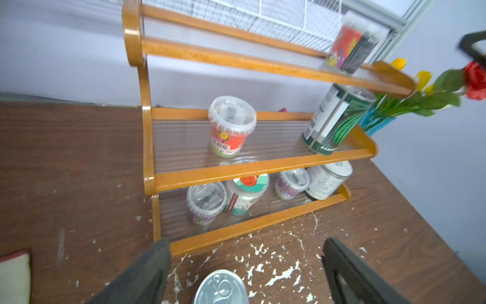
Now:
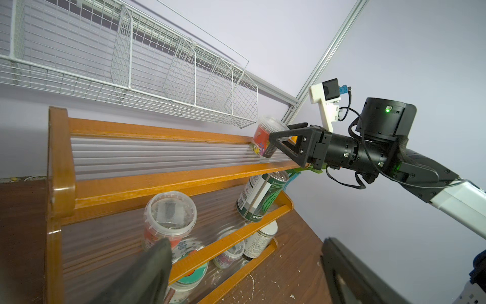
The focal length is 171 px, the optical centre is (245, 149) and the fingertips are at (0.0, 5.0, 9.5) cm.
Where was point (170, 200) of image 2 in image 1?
[232, 106]
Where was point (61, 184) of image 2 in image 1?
[128, 25]
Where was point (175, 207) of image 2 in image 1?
[236, 111]
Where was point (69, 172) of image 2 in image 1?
[134, 17]
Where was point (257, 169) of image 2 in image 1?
[330, 75]
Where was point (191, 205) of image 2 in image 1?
[251, 111]
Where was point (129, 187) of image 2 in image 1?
[186, 48]
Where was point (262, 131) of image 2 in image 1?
[348, 32]
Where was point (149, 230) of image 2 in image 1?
[213, 123]
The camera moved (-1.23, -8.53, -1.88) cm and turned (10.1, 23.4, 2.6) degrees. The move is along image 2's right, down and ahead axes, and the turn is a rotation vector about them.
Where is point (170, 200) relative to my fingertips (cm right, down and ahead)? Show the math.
Match in image 1: (232, 106)
Lens distortion: small, but non-square pixels can throw off triangulation
Depth ≈ 25.3 cm
Right of the camera ≈ -11.1 cm
Down from the camera ≈ 7.1 cm
Offset = (right, down, depth) − fingertips = (-11.1, 7.1, 25.3) − (0.0, 5.0, 9.5) = (-11.1, 2.1, 15.8) cm
Between the fingers? no
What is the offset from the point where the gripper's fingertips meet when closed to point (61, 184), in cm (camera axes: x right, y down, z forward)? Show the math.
Match in image 1: (128, 25)
Lens distortion: small
Without the rotation = (128, 25) rotated by (-10.1, -23.4, -2.6) degrees = (-1, 28)
Disparity in y = 28 − 184 = -156 px
Pixels from centre = 28 − 149 = -121 px
Depth = (focal length × move down − pixels from centre × move ahead) / disparity = (171 × (-8.53) − (-121) × (-1.88)) / (-156) = (-1458.63 − 227.48) / (-156) = -1686.11 / (-156) = 10.8 cm
Right of the camera ≈ -11.7 cm
Down from the camera ≈ 2.0 cm
Offset = (right, down, depth) − fingertips = (-11.7, 2.0, 10.8) − (0.0, 5.0, 9.5) = (-11.7, -3.0, 1.3) cm
Between the fingers? no
